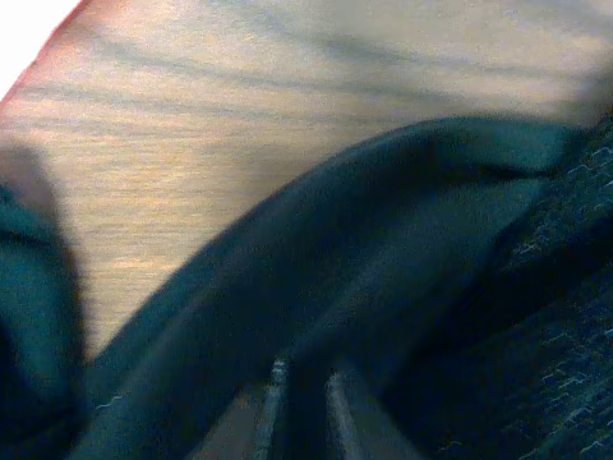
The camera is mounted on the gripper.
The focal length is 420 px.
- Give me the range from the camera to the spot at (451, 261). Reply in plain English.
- Roughly 145 mm from the viewpoint.
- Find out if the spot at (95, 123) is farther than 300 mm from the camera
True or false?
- false
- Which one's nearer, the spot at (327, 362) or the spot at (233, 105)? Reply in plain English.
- The spot at (327, 362) is the nearer one.
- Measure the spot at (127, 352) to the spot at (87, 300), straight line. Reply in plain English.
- Roughly 26 mm.
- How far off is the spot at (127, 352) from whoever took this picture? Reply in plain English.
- Roughly 147 mm.
